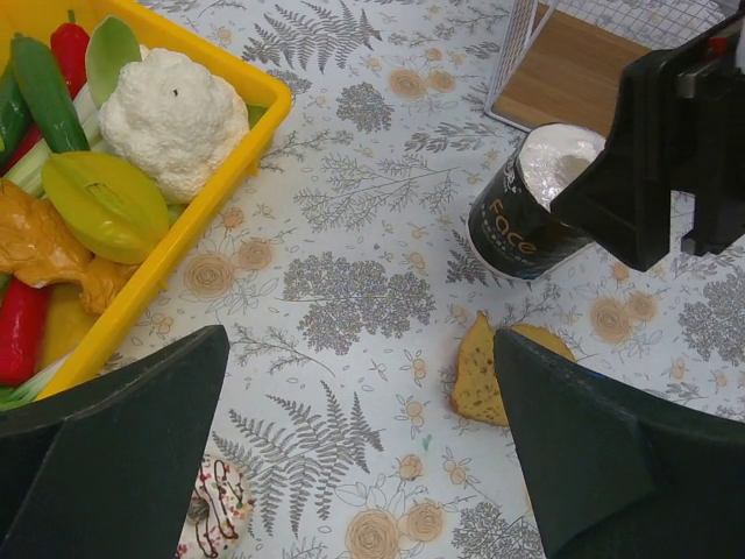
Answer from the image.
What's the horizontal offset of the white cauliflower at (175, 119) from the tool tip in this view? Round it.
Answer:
5 inches left
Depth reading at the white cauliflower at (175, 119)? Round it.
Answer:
12 inches
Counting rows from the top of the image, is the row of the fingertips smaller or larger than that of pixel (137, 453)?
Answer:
smaller
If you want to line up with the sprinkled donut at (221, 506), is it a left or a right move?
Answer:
left
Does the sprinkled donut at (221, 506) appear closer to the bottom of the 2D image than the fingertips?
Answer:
yes
